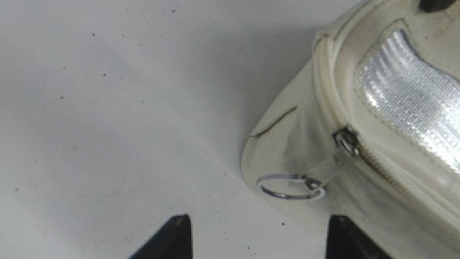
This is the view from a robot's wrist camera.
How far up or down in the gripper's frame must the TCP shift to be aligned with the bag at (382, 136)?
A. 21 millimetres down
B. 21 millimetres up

B

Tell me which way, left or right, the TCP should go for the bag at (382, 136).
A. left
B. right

B

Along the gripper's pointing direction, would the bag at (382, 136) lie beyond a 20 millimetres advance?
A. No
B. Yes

B

